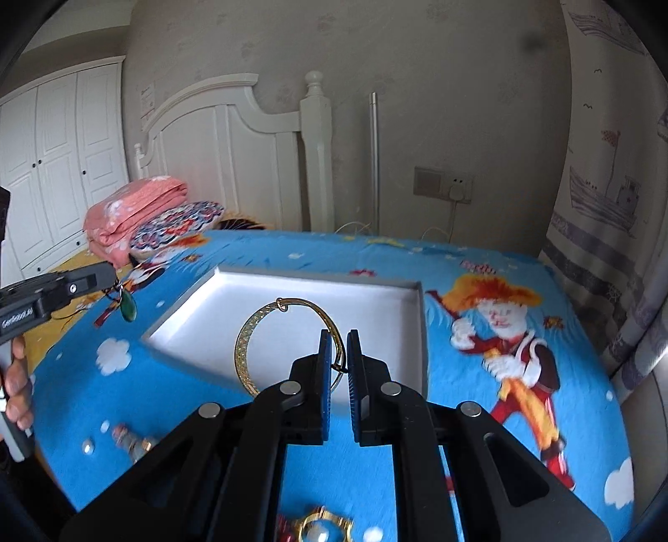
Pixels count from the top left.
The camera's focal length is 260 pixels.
How much distance separates the camera from the grey tray at pixel (375, 319)? [cm] Just the number.
28.9

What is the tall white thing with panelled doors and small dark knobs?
It is a wardrobe.

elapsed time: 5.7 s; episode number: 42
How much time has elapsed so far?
5.7 s

Quick sanity check: the blue bedspread at pixel (480, 267) more than 73 centimeters out from the camera? (Y/N)
N.

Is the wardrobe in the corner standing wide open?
No, its doors are closed.

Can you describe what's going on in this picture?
In a bedroom, a black gripper holds a gold-coloured bangle above a shallow white tray on a bed with a colourful cartoon-print cover, while a hand holds another gripper at the left.

